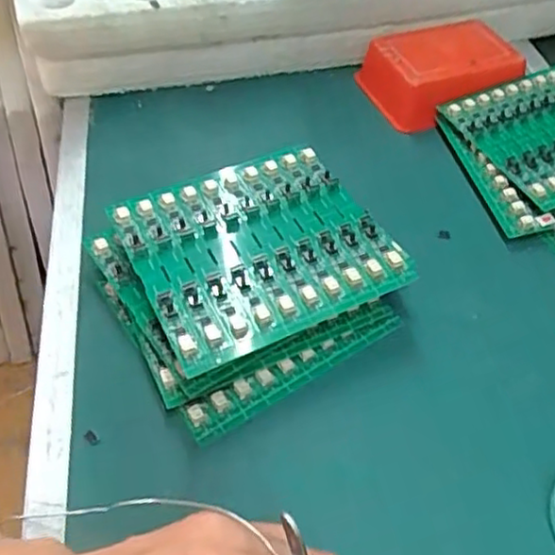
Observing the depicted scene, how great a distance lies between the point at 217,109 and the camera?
1.827ft

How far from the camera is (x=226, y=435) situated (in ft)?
1.168

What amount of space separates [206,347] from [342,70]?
0.352m

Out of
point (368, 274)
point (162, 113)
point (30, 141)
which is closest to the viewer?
point (368, 274)

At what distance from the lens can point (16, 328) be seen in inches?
48.17

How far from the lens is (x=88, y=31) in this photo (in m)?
0.510

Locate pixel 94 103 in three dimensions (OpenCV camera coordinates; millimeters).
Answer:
(-152, -146, 551)

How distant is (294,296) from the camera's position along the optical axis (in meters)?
0.360

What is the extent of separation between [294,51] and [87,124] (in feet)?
0.630

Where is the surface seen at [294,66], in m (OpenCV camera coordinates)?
(0.015, -0.193, 0.588)

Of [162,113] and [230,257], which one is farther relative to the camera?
[162,113]

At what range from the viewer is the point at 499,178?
469 millimetres

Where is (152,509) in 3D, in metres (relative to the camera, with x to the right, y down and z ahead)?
(-0.052, 0.097, 0.287)

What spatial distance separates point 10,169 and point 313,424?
751 millimetres

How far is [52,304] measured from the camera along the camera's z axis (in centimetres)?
40.7

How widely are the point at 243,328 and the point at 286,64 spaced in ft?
1.059

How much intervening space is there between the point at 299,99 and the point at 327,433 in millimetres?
321

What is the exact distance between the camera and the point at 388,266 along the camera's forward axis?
0.378m

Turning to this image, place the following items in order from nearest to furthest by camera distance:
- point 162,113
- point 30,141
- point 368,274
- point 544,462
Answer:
point 544,462, point 368,274, point 162,113, point 30,141

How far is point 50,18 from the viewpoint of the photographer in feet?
1.653

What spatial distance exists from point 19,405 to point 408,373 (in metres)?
1.112

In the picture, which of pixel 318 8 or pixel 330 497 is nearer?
pixel 330 497

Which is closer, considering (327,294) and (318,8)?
(327,294)
